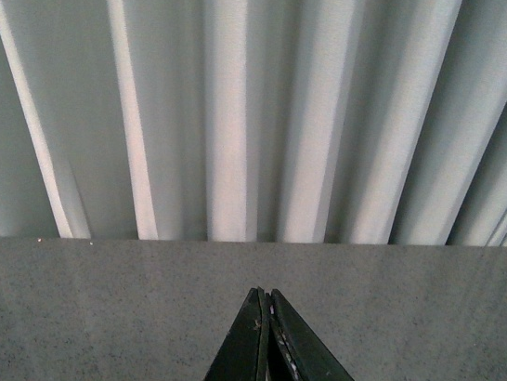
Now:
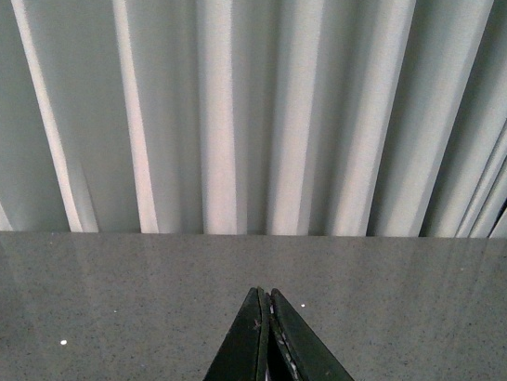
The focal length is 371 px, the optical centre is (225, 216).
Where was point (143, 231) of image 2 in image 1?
[141, 238]
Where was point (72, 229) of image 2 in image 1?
[62, 235]
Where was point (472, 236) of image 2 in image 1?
[504, 245]
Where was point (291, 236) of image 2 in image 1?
[306, 244]
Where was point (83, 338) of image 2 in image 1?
[73, 374]
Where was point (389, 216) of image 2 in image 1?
[414, 224]
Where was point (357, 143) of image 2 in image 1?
[385, 144]
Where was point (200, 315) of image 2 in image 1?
[208, 343]
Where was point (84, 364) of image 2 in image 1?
out of view
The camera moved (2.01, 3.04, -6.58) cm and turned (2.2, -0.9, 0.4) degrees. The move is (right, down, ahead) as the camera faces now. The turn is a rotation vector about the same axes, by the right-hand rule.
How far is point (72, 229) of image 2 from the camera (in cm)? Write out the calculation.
Same point in image 1: (62, 235)
Lens distortion: small
Corrected for the turn = (62, 235) rotated by (-2.2, 0.9, -0.4) degrees = (69, 250)
Disparity in y = 250 − 229 = 21 px
Pixels from centre = 250 − 216 = 34 px
Depth = (focal length × move down − pixels from centre × move ahead) ÷ disparity = (371 × 3.04 − 34 × (-6.58)) ÷ 21 = (1127.84 − (-223.72)) ÷ 21 = 1351.56 ÷ 21 = 64.4 cm
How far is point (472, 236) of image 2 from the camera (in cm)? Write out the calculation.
Same point in image 1: (504, 245)
Lens distortion: small
Corrected for the turn = (504, 245) rotated by (-2.2, 0.9, -0.4) degrees = (515, 258)
Disparity in x = 515 − 472 = 43 px
Pixels from centre = 515 − 225 = 290 px
Depth = (focal length × move right − pixels from centre × move ahead) ÷ disparity = (371 × 2.01 − 290 × (-6.58)) ÷ 43 = (745.71 − (-1908.2)) ÷ 43 = 2653.91 ÷ 43 = 61.7 cm
